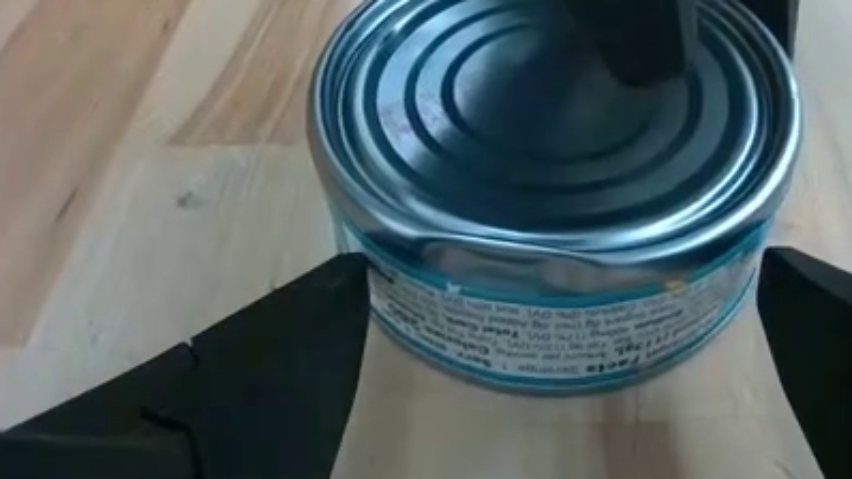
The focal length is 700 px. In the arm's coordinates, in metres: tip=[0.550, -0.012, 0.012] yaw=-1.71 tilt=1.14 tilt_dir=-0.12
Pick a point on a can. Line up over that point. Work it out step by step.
Can: pixel (553, 197)
Spot straight below the gripper: (581, 288)
Offset right in the image ≈ -0.005 m
Offset up in the image ≈ 0.003 m
Image right, in the arm's axes = (cos(yaw), sin(yaw)) = (cos(-1.71), sin(-1.71)) = (-0.139, -0.990)
Image up, in the arm's axes = (-sin(yaw), cos(yaw)) = (0.990, -0.139)
Move = offset right * image right + offset up * image up = -0.005 * (-0.139, -0.990) + 0.003 * (0.990, -0.139) = (0.004, 0.005) m
Target = tip + move = (0.550, -0.012) + (0.004, 0.005) = (0.554, -0.007) m
Length of the move = sqrt(0.004^2 + 0.005^2) = 0.006 m
Lined up before moving (within 0.02 m)? 0.006 < 0.02, so yes
